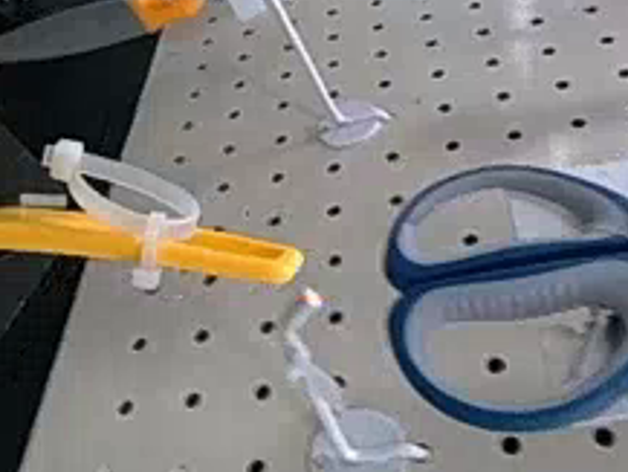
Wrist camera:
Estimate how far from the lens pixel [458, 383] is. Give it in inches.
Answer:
approx. 8.9 inches
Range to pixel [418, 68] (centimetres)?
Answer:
approx. 34.9 centimetres
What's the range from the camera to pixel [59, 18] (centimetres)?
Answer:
approx. 28.8 centimetres
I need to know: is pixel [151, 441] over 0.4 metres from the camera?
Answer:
no
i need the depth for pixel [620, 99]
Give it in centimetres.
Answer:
approx. 29.4 centimetres
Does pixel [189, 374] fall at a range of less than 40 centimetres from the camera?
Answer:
yes
